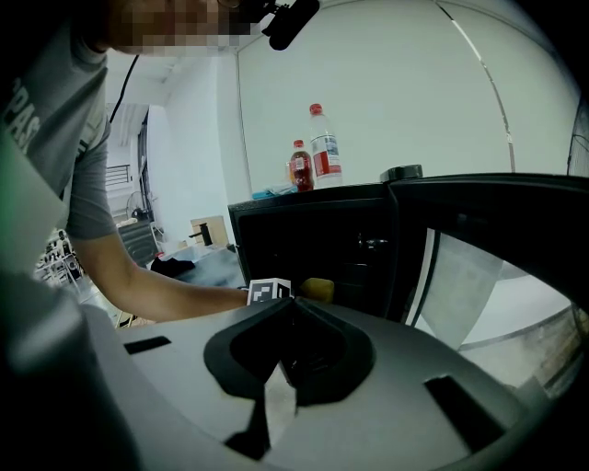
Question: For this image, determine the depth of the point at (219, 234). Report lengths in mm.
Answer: 899

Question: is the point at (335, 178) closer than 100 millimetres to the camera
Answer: no

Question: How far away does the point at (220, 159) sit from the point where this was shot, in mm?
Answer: 755

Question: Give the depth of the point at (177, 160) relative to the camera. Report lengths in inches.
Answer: 40.7

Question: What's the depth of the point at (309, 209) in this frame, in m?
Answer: 0.212

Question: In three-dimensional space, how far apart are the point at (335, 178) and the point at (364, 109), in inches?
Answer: 23.7

